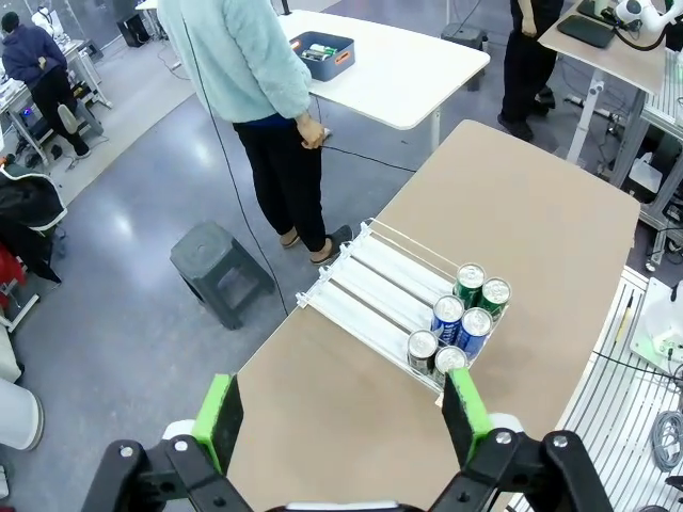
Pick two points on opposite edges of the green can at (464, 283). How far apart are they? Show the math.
Actual size ~ 4.8 cm
Edge pixels: (455, 281), (481, 289)
Size in the image = sqrt((481 - 455)**2 + (289 - 281)**2) = 27 px
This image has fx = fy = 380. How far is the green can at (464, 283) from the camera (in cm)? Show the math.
Depth = focal length * actual size / size in the image = 380 * 4.8 / 27 = 67.6 cm
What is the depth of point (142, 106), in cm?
325.4
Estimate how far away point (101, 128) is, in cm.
313.5
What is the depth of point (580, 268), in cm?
78.0
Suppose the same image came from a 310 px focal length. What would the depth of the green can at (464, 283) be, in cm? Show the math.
Depth = focal length * actual size / size in the image = 310 * 4.8 / 27 = 55.1 cm
